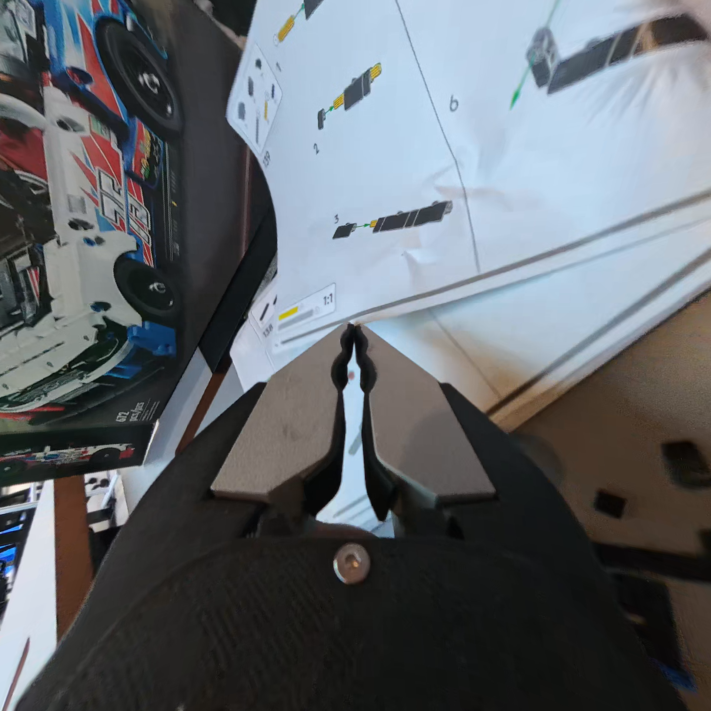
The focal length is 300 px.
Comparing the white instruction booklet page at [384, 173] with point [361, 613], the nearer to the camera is point [361, 613].
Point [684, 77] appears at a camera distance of 0.084 m.
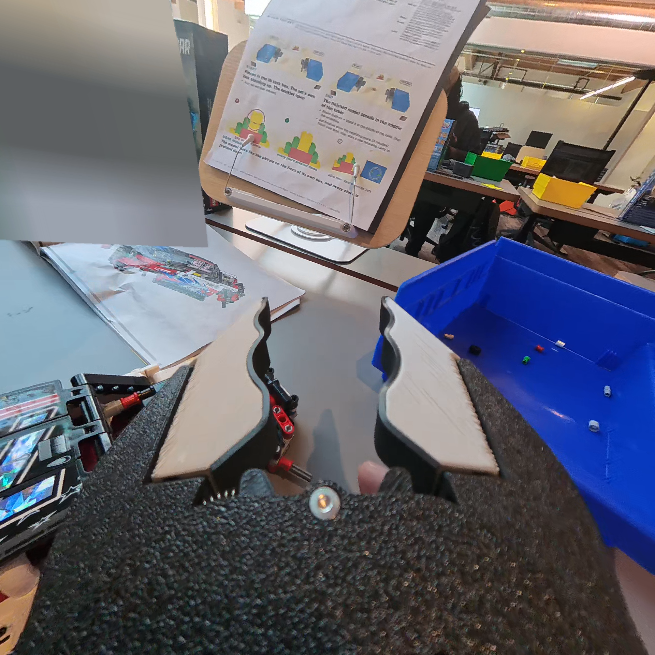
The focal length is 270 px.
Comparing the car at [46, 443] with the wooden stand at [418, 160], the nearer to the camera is the car.
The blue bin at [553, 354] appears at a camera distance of 0.356 m.
